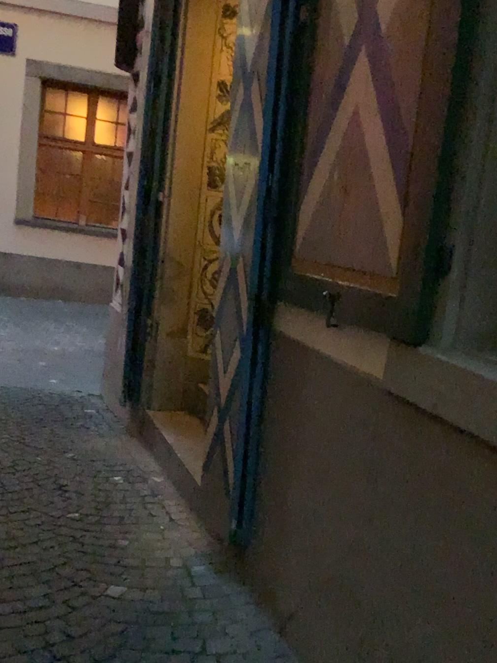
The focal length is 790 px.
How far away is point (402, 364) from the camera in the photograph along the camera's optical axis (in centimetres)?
192

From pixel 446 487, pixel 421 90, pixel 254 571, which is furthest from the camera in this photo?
pixel 254 571

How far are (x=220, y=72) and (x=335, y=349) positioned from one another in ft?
9.04

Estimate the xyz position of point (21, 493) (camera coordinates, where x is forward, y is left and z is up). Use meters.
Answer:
(3.72, 1.07, -0.77)

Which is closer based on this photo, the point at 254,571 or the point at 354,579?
the point at 354,579

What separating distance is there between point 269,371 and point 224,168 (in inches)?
31.9

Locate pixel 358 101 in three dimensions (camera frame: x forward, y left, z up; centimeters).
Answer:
(218, -30, 63)

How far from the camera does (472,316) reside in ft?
5.95

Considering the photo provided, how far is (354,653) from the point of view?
2068mm

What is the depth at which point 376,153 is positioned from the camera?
206 centimetres

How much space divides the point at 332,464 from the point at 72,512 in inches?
67.0

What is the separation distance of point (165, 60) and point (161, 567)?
2.81m

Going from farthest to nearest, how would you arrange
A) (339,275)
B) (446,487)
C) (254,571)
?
1. (254,571)
2. (339,275)
3. (446,487)

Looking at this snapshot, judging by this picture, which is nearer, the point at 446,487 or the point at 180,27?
the point at 446,487

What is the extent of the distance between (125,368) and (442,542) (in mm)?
3313

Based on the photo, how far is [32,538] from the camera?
3230mm

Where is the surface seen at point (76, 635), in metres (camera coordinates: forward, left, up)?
(2.49, 0.55, -0.97)

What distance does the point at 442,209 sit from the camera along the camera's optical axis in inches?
72.2

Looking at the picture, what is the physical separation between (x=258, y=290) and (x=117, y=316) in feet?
7.09

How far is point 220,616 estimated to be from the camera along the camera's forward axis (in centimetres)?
266

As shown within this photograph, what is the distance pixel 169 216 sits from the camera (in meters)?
4.57

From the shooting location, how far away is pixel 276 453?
2.69 metres
